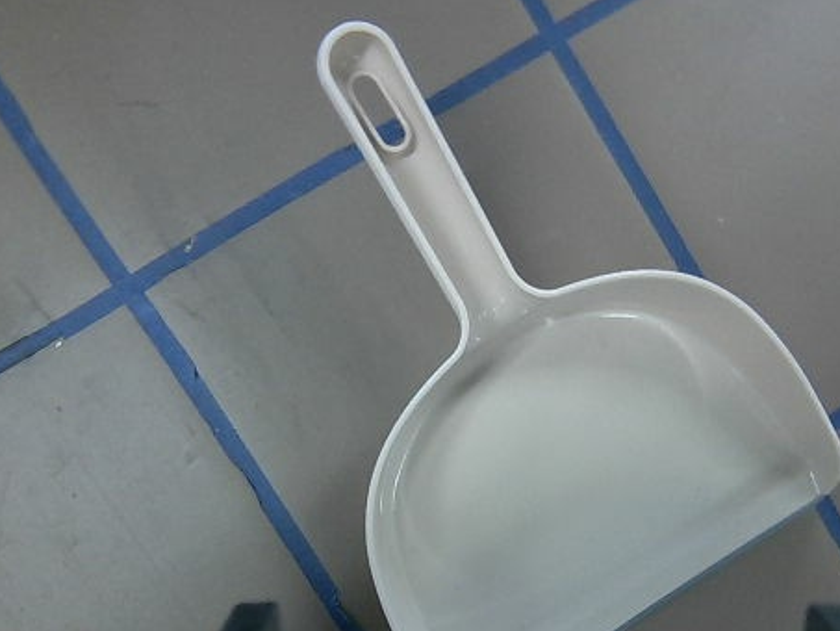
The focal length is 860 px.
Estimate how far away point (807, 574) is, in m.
0.441
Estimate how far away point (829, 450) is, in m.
0.422
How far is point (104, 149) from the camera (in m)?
0.410
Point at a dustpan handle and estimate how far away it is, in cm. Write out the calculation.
Position in the image: (368, 82)
Endpoints: (337, 27), (498, 321)
Span in pixels = sqrt((498 - 337)**2 + (321 - 27)**2) = 335 px
Actual span ~ 16.1 cm
Depth = focal length * actual span / span in pixels = 860 * 16.1 / 335 = 41.3 cm
